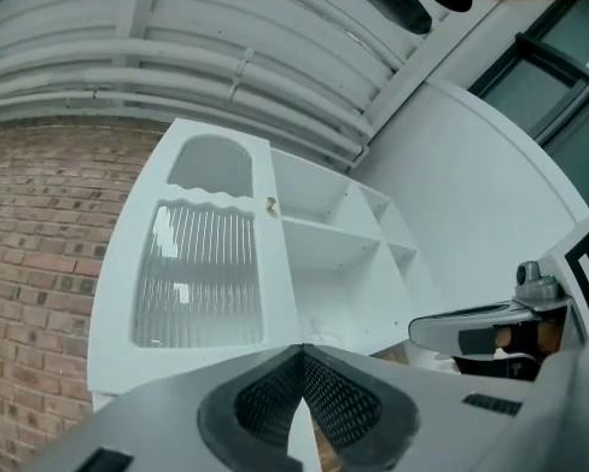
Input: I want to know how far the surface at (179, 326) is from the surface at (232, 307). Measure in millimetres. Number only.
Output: 78
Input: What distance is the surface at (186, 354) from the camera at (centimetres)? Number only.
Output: 17.7
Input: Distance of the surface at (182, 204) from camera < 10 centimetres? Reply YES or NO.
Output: NO
